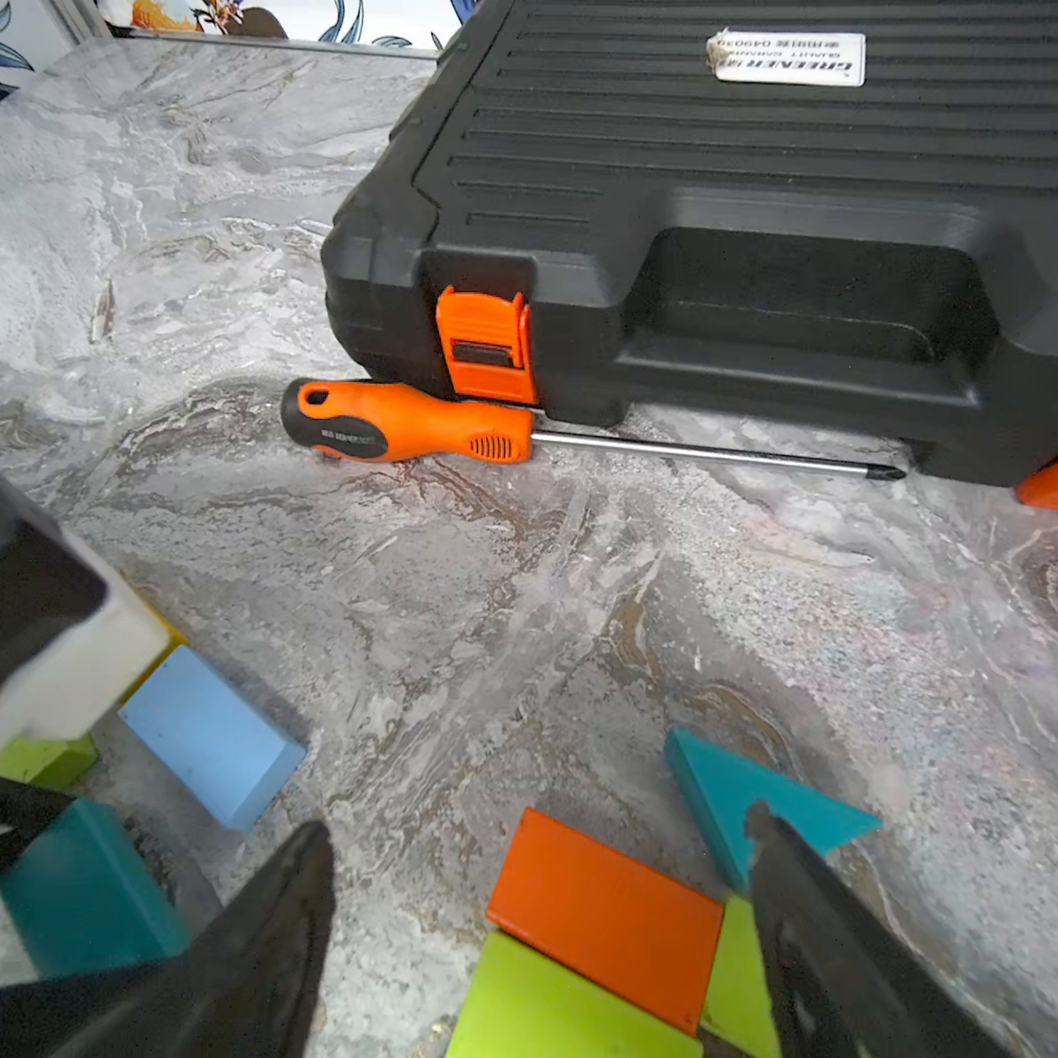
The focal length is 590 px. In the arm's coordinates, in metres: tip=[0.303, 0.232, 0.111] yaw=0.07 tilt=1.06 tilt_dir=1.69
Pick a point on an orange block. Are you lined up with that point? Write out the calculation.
Orange block: at (627, 927)
Spot straight below the gripper: (573, 893)
Gap right in the picture ≈ 0.015 m
Gap up in the picture ≈ -0.007 m
Picture right, in the arm's axes = (cos(yaw), sin(yaw)) = (cos(0.07), sin(0.07)) = (0.998, 0.070)
Picture up, in the arm's axes = (-sin(yaw), cos(yaw)) = (-0.070, 0.998)
Move = gap right * picture right + gap up * picture up = 0.015 * (0.998, 0.070) + (-0.007) * (-0.070, 0.998) = (0.015, -0.006) m
New position = tip + move = (0.303, 0.232) + (0.015, -0.006) = (0.318, 0.226) m
Length of the move = sqrt(0.015^2 + (-0.006)^2) = 0.016 m
Lined up (within 0.02 m)? 0.016 < 0.02, so yes
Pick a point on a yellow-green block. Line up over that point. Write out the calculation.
Yellow-green block: at (539, 1011)
Spot straight below the gripper: (573, 893)
Gap right in the picture ≈ -0.009 m
Gap up in the picture ≈ -0.024 m
Picture right, in the arm's axes = (cos(yaw), sin(yaw)) = (cos(0.07), sin(0.07)) = (0.998, 0.070)
Picture up, in the arm's axes = (-sin(yaw), cos(yaw)) = (-0.070, 0.998)
Move = gap right * picture right + gap up * picture up = -0.009 * (0.998, 0.070) + (-0.024) * (-0.070, 0.998) = (-0.007, -0.025) m
New position = tip + move = (0.303, 0.232) + (-0.007, -0.025) = (0.296, 0.207) m
Length of the move = sqrt((-0.007)^2 + (-0.025)^2) = 0.026 m
Lined up before the move (within 0.02 m)? 0.026 >= 0.02, so no
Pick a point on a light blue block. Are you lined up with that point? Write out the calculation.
Light blue block: at (221, 747)
Spot straight below the gripper: (573, 893)
Gap right in the picture ≈ -0.117 m
Gap up in the picture ≈ 0.038 m
Picture right, in the arm's axes = (cos(yaw), sin(yaw)) = (cos(0.07), sin(0.07)) = (0.998, 0.070)
Picture up, in the arm's axes = (-sin(yaw), cos(yaw)) = (-0.070, 0.998)
Move = gap right * picture right + gap up * picture up = -0.117 * (0.998, 0.070) + 0.038 * (-0.070, 0.998) = (-0.119, 0.030) m
New position = tip + move = (0.303, 0.232) + (-0.119, 0.030) = (0.184, 0.262) m
Length of the move = sqrt((-0.119)^2 + 0.030^2) = 0.123 m
Lined up (within 0.02 m)? 0.123 >= 0.02, so no
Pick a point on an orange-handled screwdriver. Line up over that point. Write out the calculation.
Orange-handled screwdriver: at (356, 420)
Spot straight below the gripper: (573, 893)
Gap right in the picture ≈ -0.085 m
Gap up in the picture ≈ 0.153 m
Picture right, in the arm's axes = (cos(yaw), sin(yaw)) = (cos(0.07), sin(0.07)) = (0.998, 0.070)
Picture up, in the arm's axes = (-sin(yaw), cos(yaw)) = (-0.070, 0.998)
Move = gap right * picture right + gap up * picture up = -0.085 * (0.998, 0.070) + 0.153 * (-0.070, 0.998) = (-0.096, 0.147) m
New position = tip + move = (0.303, 0.232) + (-0.096, 0.147) = (0.207, 0.379) m
Length of the move = sqrt((-0.096)^2 + 0.147^2) = 0.176 m
Lined up before the move (within 0.02 m)? 0.176 >= 0.02, so no
